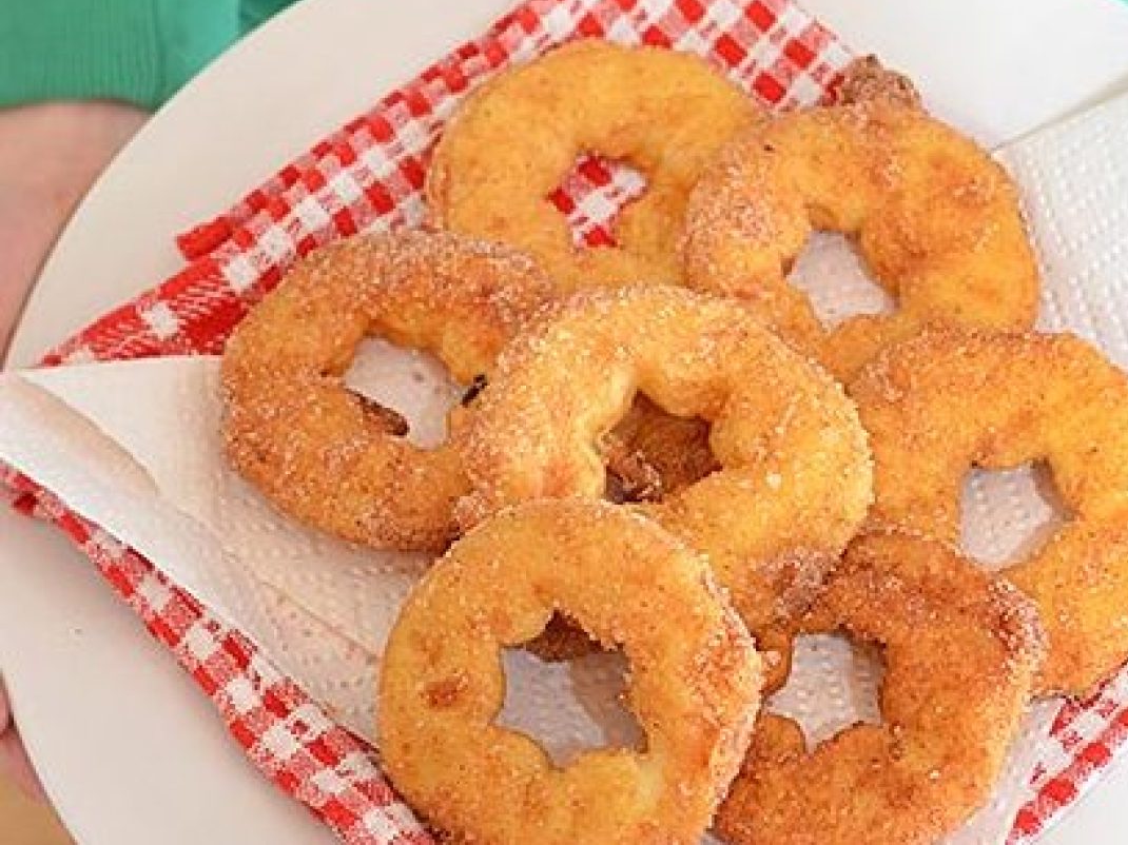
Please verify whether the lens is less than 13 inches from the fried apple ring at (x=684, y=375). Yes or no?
No
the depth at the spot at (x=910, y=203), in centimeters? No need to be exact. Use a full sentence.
The distance between the lens and the spot at (x=910, y=203) is 67 centimeters.
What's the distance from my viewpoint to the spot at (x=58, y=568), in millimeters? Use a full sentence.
From the lens, the spot at (x=58, y=568) is about 640 millimeters away.
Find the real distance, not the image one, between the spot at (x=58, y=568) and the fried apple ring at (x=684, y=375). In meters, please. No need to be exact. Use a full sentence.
From the spot at (x=58, y=568) to the fried apple ring at (x=684, y=375) it is 0.13 meters.
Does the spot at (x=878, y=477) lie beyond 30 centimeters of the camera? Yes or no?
Yes
